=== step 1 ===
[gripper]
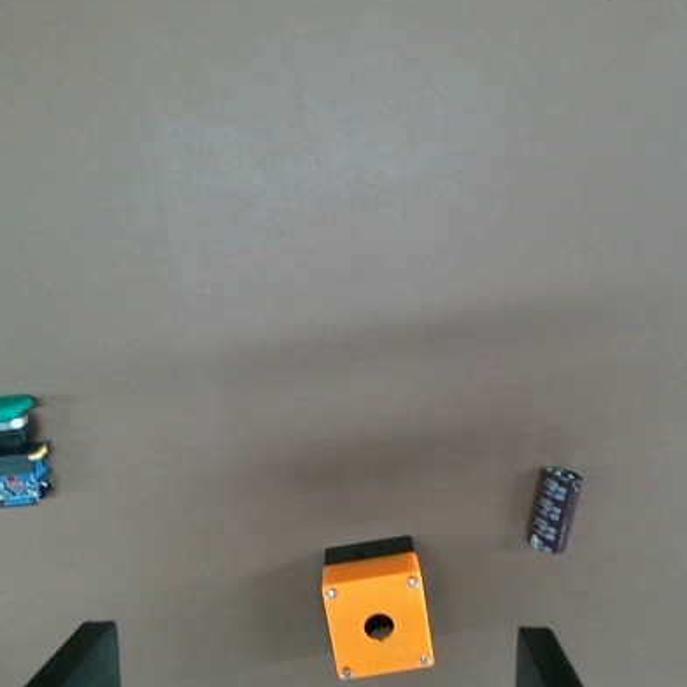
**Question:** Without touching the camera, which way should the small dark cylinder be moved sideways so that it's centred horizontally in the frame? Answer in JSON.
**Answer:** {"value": "left"}

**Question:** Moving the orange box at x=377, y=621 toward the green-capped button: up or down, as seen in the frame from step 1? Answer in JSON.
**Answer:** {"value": "up"}

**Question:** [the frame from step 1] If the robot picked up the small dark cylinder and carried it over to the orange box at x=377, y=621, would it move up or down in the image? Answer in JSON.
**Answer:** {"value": "down"}

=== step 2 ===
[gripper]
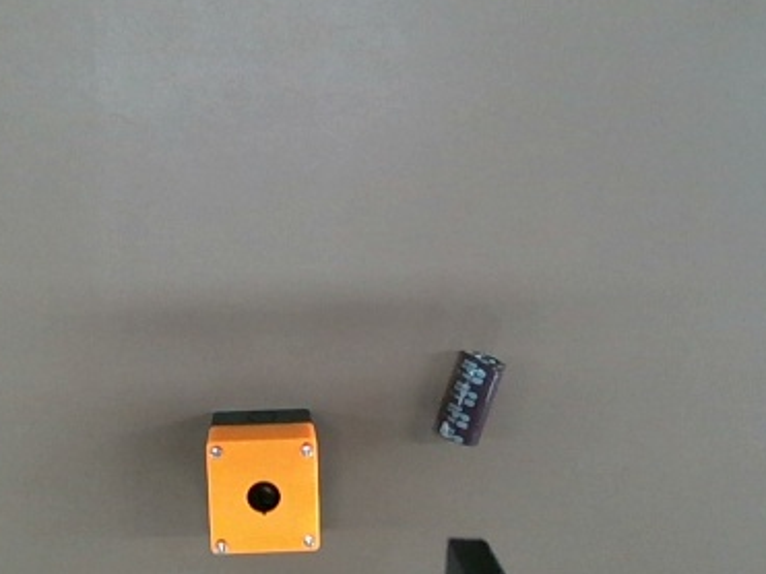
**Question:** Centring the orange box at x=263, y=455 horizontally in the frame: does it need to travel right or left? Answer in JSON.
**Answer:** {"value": "right"}

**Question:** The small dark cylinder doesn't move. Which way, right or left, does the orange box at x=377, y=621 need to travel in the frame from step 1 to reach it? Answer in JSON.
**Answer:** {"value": "right"}

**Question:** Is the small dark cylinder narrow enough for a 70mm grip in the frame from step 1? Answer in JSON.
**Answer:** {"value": true}

